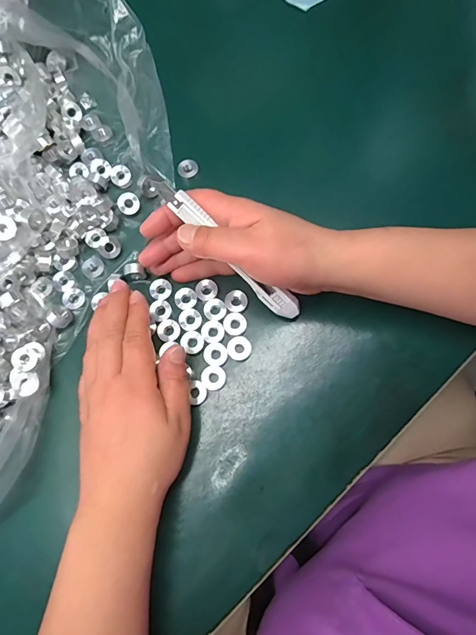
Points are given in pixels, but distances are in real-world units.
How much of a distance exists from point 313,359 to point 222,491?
0.386ft

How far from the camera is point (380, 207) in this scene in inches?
26.96

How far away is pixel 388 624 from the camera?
0.683ft

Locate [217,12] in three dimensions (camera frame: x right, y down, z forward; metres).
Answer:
(-0.031, -0.465, 0.600)

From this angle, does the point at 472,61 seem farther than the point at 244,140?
No

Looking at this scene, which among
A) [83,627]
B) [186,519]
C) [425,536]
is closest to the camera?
[83,627]

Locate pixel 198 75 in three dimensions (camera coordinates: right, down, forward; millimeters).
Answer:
(-69, -419, 682)

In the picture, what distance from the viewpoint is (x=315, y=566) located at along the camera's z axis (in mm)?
285

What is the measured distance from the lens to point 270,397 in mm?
300

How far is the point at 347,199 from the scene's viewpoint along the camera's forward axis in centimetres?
72.0

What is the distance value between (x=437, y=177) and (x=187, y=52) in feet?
1.48

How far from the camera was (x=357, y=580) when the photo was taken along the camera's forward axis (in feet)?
0.79

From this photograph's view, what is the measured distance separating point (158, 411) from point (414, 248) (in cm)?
20.2

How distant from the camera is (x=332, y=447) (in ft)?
0.95

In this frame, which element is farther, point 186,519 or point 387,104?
point 387,104

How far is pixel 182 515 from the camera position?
0.914ft

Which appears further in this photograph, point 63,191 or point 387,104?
point 387,104

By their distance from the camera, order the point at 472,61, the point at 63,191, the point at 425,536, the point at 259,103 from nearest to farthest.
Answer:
the point at 425,536
the point at 63,191
the point at 472,61
the point at 259,103

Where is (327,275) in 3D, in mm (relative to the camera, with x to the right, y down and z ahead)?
(59, -28, 259)

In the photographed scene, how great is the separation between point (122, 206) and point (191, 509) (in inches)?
9.66

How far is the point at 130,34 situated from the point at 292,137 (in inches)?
16.06

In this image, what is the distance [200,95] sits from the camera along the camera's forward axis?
707 mm

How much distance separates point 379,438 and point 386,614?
0.11 meters
